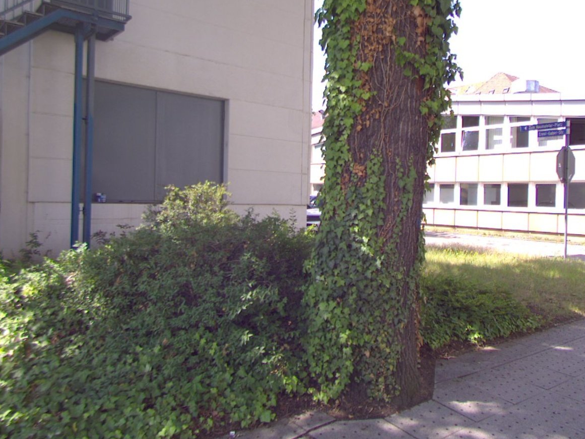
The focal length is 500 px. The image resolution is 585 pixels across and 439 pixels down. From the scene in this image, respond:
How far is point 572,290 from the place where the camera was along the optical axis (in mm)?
7601

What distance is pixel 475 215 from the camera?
2299 cm

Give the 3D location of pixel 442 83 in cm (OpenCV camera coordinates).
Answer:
(126, -110, 410)

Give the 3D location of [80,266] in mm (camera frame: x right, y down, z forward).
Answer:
(-1904, 406, 4602)

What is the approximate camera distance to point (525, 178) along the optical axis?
70.1 ft

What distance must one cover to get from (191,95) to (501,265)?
7147 mm

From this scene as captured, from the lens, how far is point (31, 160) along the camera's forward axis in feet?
28.9

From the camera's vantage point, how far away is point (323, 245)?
3.69 meters

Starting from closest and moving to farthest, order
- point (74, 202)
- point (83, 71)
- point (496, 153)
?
point (74, 202) < point (83, 71) < point (496, 153)

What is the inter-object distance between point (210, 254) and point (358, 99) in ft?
5.21

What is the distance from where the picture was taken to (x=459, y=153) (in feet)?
77.3

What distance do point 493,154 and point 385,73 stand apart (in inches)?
809

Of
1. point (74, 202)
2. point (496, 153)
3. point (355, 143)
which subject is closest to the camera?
point (355, 143)

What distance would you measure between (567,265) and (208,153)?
309 inches

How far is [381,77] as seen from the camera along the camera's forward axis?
3.51 m

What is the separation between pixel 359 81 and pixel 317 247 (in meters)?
1.20

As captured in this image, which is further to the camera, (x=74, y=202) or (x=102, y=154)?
(x=102, y=154)

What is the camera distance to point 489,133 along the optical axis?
75.5ft

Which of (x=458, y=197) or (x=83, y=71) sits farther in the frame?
(x=458, y=197)

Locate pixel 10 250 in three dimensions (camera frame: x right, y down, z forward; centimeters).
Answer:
(-482, 50, 880)

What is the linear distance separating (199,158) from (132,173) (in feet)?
4.86

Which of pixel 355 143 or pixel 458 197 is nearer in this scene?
pixel 355 143

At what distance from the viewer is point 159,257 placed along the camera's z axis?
400 cm
